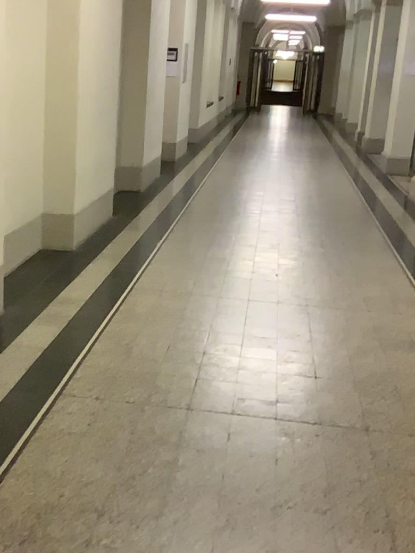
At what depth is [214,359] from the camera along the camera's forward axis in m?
4.54

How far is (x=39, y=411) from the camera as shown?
3.73 meters

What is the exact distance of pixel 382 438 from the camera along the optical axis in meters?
3.75

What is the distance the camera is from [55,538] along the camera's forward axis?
2741mm

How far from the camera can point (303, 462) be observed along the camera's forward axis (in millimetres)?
3459

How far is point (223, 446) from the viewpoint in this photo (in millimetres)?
3538
